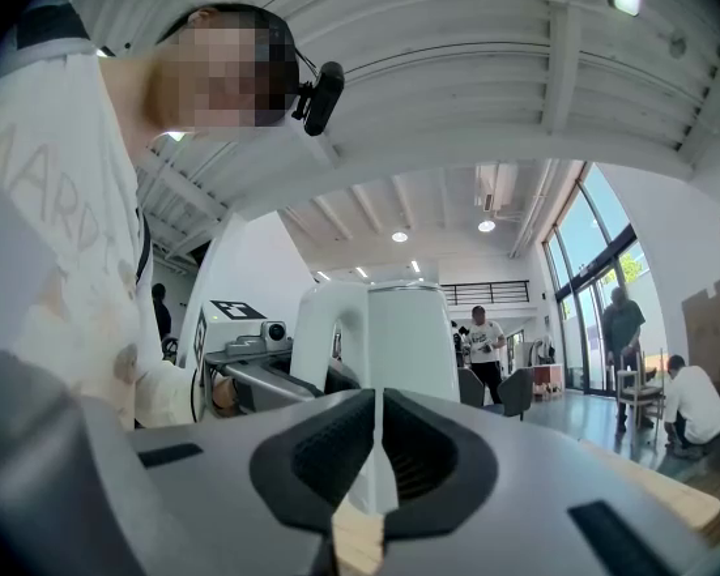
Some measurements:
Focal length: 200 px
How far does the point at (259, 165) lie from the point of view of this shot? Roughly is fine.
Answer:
Estimated at 193cm.
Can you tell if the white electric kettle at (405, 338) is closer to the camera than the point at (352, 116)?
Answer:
Yes.
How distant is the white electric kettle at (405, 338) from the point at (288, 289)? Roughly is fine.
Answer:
Estimated: 386cm.
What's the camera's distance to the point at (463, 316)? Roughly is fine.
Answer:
559cm from the camera.
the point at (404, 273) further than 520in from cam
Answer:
No.
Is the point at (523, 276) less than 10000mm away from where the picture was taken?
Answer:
Yes.
